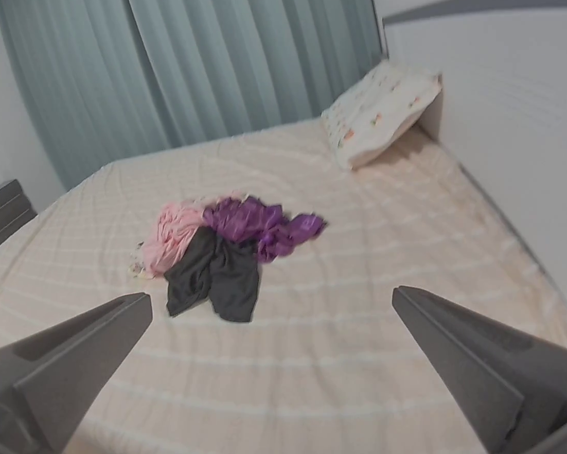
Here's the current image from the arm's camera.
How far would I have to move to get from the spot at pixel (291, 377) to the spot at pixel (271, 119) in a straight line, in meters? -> Around 1.621 m.
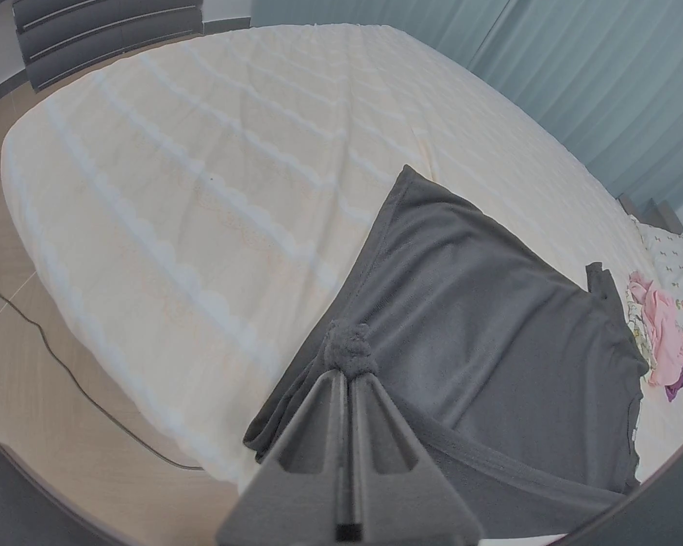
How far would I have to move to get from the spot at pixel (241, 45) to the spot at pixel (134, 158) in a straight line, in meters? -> Around 0.329 m.
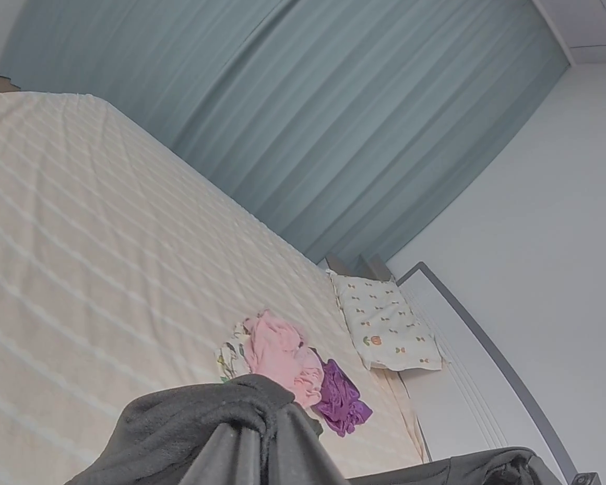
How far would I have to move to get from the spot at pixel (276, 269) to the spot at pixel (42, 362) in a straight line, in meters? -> Around 0.910 m.
